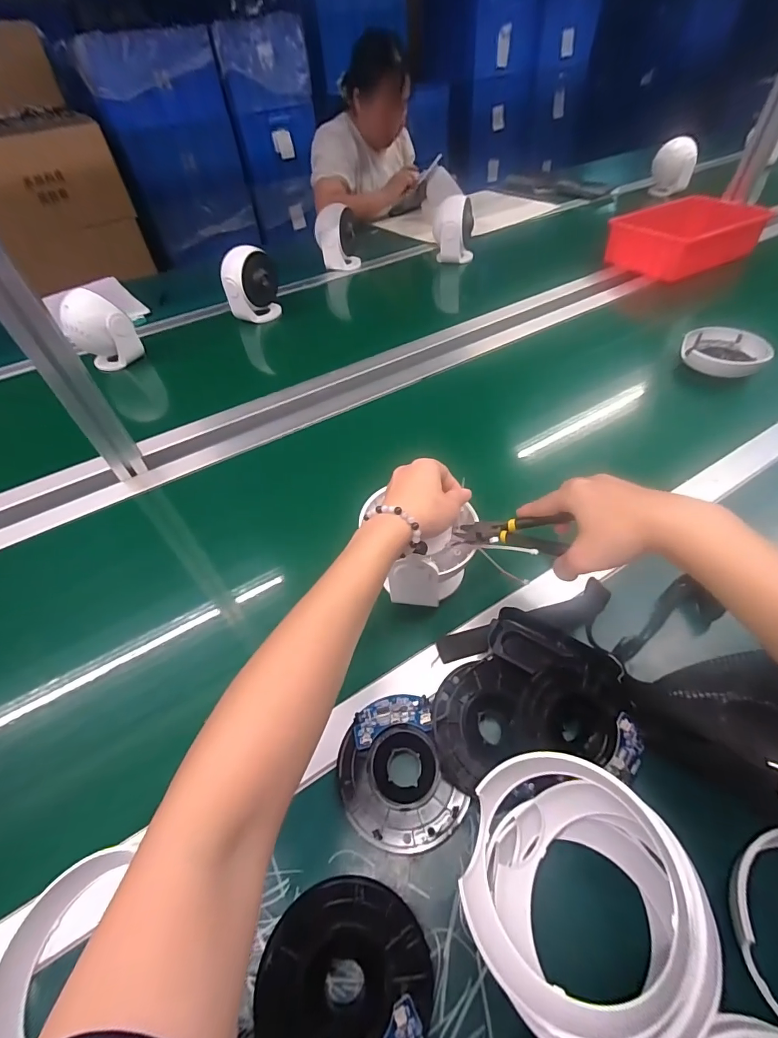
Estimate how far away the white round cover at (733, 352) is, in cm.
67.1
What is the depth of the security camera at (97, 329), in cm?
79.4
